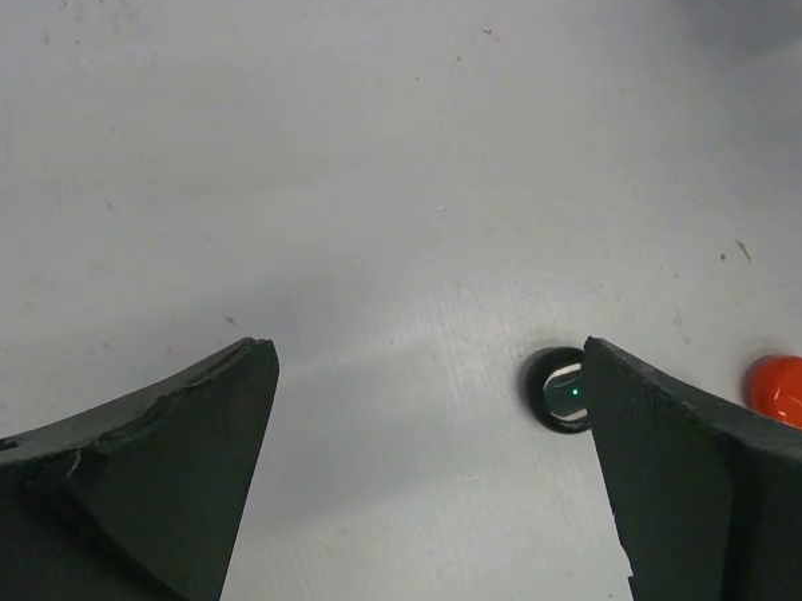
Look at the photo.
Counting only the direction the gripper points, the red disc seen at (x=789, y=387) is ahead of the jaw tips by 72 millimeters.
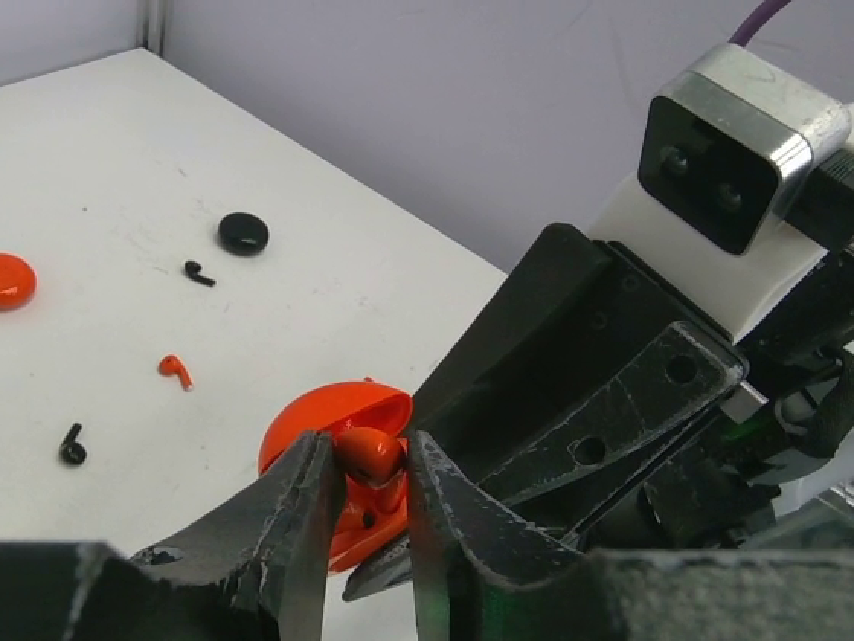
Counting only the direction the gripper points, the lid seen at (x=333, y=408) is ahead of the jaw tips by 12 millimeters.
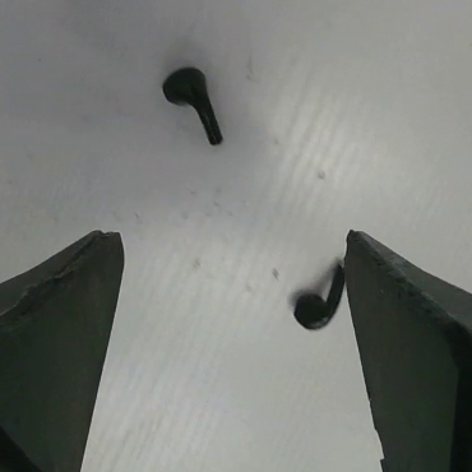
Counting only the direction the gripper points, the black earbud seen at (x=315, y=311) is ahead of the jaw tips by 15 millimeters.
